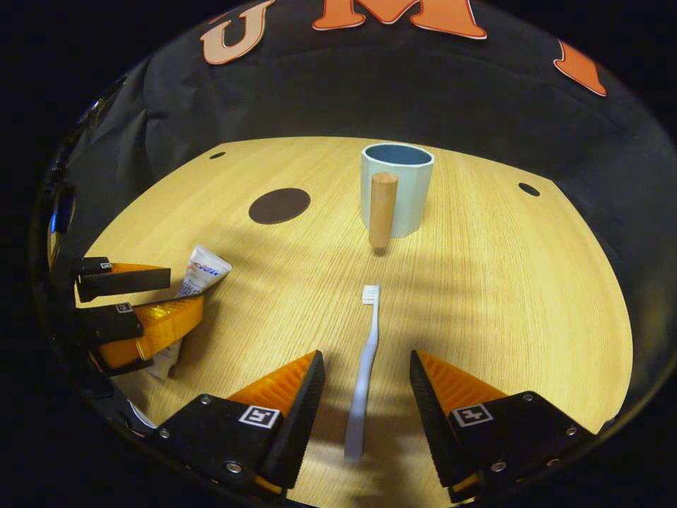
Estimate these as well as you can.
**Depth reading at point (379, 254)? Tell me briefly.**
22.5 centimeters or so.

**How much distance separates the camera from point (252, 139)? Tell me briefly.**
58.1 centimeters.

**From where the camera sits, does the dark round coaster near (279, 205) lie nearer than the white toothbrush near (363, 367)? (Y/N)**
N

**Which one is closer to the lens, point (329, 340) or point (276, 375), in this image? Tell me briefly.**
That's point (276, 375).

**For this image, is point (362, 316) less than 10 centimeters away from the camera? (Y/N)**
N

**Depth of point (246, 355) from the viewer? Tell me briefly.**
Around 15.9 centimeters.

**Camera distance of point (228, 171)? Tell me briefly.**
Its depth is about 43.0 centimeters.

